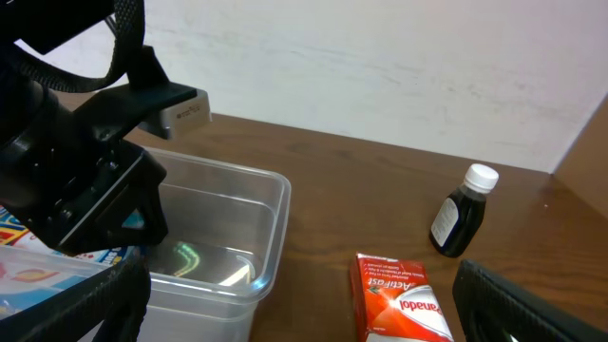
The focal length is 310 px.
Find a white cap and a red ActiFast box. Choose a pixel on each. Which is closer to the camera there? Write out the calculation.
White cap: pixel (482, 176), depth ≈ 32.7 cm
Red ActiFast box: pixel (397, 310), depth ≈ 24.8 cm
Compare the depths: 24.8 < 32.7
Closer to the camera: red ActiFast box
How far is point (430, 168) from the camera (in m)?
0.57
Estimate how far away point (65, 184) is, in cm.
16.3
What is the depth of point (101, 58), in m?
0.56
